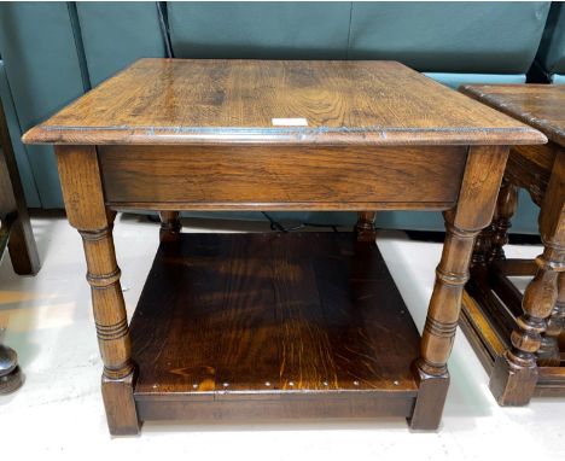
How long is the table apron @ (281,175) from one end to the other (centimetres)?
42.0
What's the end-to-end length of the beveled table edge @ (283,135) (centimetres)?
58.5
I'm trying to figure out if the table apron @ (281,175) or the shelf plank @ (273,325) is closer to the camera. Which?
table apron
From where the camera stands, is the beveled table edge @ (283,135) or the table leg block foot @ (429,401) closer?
beveled table edge
